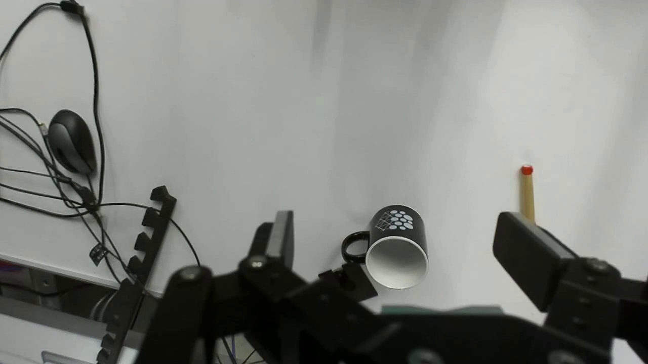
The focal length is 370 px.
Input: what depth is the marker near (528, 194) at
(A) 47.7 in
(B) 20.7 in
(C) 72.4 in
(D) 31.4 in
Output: B
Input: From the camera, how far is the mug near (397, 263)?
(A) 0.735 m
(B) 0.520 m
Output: B
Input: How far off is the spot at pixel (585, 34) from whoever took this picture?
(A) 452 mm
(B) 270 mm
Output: A
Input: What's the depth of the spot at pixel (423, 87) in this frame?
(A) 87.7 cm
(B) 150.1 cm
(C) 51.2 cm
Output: C
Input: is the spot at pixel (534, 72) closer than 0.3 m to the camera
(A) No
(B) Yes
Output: A
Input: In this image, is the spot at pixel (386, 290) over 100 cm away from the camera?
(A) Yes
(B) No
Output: B
